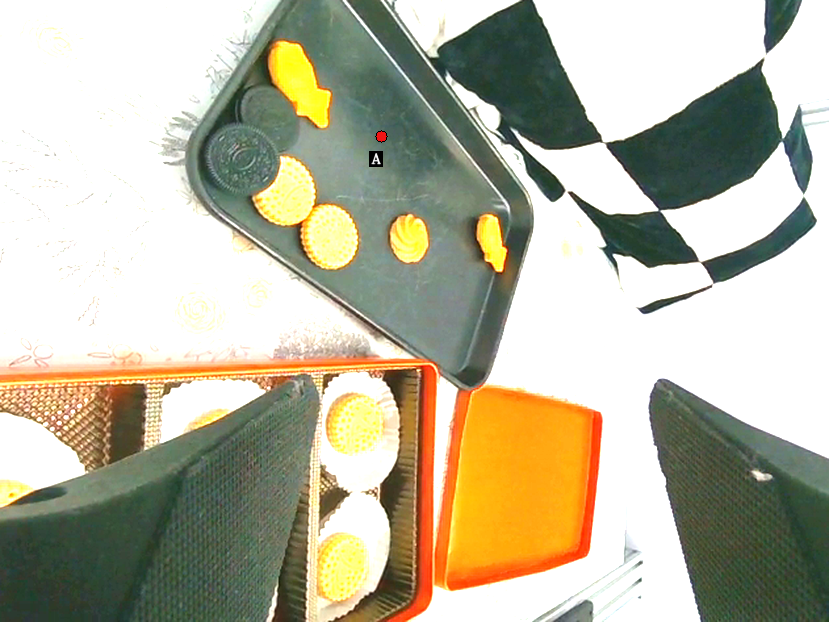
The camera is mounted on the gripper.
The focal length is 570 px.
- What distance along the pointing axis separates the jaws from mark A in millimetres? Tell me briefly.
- 346 millimeters.
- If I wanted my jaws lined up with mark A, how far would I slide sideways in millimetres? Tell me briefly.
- 94 millimeters to the left, more or less.
